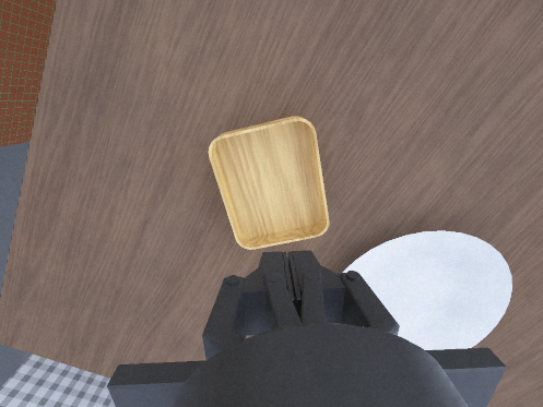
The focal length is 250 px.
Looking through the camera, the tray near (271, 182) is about 0.203 metres away.
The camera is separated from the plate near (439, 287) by 0.248 metres.
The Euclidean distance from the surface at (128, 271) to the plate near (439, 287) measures 0.307 metres.
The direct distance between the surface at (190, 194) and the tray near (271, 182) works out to 0.070 metres.
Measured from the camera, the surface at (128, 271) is 0.240 metres away.
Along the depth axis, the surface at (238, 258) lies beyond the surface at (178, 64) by 0.064 metres.
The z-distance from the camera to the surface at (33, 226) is 0.219 metres.
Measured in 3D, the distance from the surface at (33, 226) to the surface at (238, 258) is 0.186 metres.
